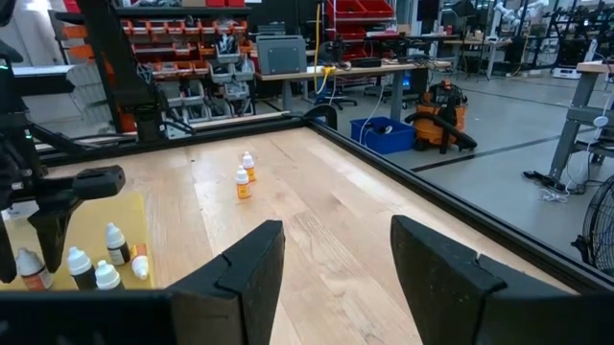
> Is the small orange-banded bottle @ (244, 193) within a radius of 16 cm around the gripper fingertips? True or false?
false
